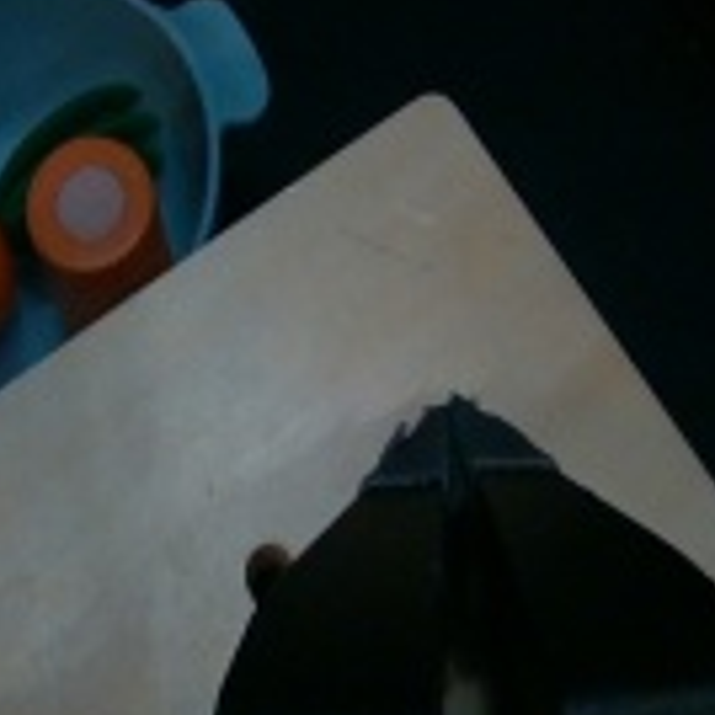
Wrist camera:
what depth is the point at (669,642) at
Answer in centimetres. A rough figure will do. 8
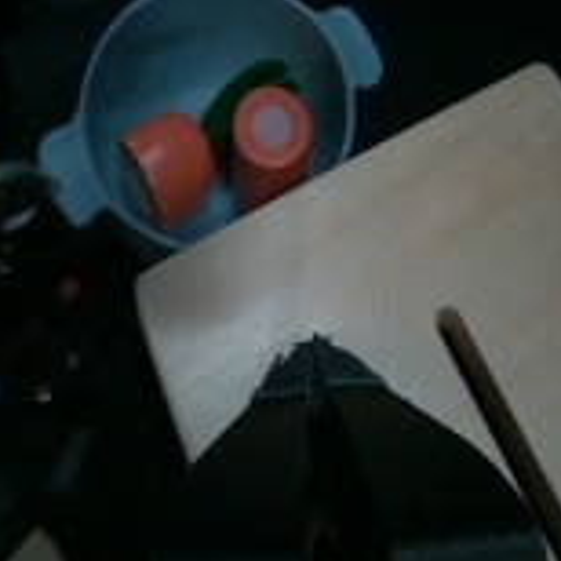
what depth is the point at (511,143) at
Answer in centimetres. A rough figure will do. 16
